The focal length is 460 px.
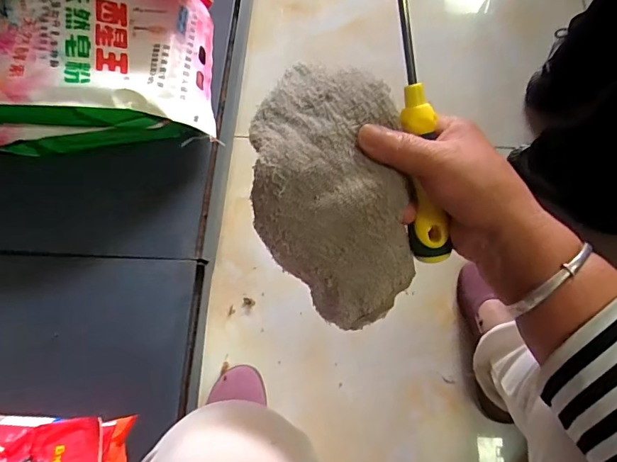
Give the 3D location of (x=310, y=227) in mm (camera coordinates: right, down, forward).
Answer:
(1, -2, 277)

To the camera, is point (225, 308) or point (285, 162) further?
point (225, 308)

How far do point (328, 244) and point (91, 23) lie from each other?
1.745ft

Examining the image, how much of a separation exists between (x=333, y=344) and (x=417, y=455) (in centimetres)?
19.5

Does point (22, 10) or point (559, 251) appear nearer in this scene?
point (559, 251)

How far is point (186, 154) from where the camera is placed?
0.665m

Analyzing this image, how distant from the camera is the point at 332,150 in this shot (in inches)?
10.92

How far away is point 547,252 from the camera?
9.86 inches

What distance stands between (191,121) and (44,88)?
7.07 inches

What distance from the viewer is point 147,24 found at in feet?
2.055

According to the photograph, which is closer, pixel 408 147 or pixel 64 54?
pixel 408 147

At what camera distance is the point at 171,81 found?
2.009 ft

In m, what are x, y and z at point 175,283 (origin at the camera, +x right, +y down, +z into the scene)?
(-0.173, 0.069, 0.599)

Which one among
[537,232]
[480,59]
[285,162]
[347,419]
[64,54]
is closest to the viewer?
[537,232]

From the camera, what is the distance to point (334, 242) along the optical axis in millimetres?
278

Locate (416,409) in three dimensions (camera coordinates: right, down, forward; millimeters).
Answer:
(158, 261, 676)

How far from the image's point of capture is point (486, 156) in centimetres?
26.6

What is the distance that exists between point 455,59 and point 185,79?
68.5 cm

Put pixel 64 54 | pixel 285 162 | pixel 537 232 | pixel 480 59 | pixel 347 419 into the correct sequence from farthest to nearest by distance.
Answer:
pixel 480 59 > pixel 347 419 > pixel 64 54 > pixel 285 162 > pixel 537 232

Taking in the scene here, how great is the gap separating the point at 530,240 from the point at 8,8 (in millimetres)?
695

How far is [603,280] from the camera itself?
0.248 m

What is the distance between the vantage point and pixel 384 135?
0.271 metres

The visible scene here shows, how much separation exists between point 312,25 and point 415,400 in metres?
0.722
